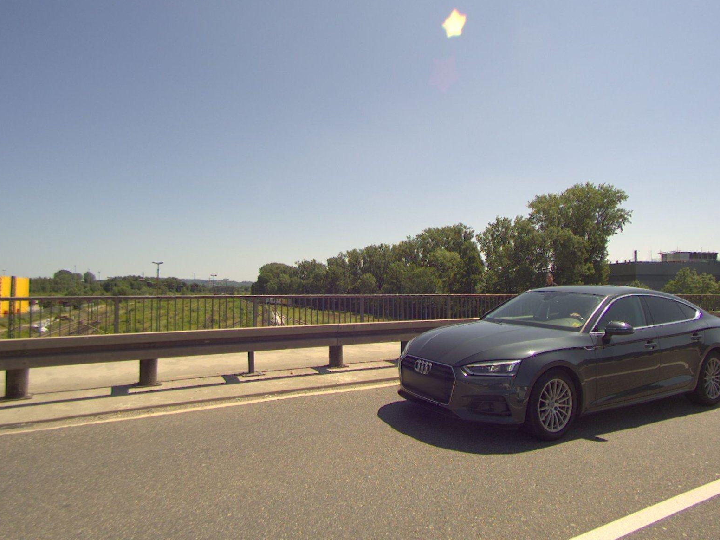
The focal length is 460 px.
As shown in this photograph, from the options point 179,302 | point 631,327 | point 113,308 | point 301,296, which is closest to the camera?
point 631,327

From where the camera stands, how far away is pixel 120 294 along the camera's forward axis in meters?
7.89

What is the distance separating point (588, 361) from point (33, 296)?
8.04 meters

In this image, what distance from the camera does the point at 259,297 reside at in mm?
9257

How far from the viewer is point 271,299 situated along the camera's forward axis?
9371 mm

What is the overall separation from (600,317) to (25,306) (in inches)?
323

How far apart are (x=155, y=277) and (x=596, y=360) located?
48.5 meters

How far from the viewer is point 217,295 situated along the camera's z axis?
8.88 metres

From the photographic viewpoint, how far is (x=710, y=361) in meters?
5.70

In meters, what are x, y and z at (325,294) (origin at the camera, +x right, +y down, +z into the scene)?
(-0.76, 0.51, 9.94)

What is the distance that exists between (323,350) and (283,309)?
1.58 metres

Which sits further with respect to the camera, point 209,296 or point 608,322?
point 209,296

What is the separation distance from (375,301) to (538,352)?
6.26 meters

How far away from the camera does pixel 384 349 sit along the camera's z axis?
328 inches

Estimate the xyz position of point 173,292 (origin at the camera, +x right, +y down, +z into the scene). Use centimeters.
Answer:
(-342, 39, 834)

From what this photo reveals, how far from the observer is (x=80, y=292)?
764 cm

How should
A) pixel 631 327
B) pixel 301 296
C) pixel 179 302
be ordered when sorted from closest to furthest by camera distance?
pixel 631 327, pixel 179 302, pixel 301 296

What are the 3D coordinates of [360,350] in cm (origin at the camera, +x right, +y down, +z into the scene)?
(1, 137, 803)

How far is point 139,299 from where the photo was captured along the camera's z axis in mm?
8006

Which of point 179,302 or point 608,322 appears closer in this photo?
point 608,322

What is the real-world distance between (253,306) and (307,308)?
1.13 meters

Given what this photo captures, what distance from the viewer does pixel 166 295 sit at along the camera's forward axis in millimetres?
8297

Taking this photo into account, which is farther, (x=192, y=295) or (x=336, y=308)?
(x=336, y=308)
